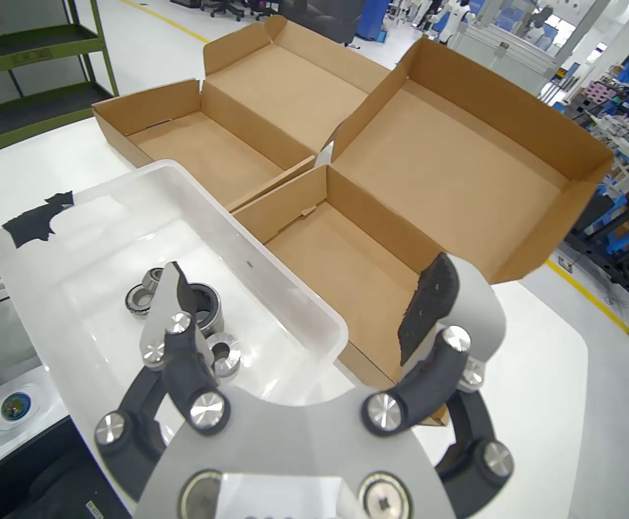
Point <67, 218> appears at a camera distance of 0.235 m.
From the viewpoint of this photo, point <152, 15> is 2.393 m away.
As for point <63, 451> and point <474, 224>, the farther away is point <474, 224>.
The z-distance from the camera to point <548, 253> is 0.262 m.
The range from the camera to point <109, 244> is 0.295 m.
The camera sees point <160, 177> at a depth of 0.291 m.
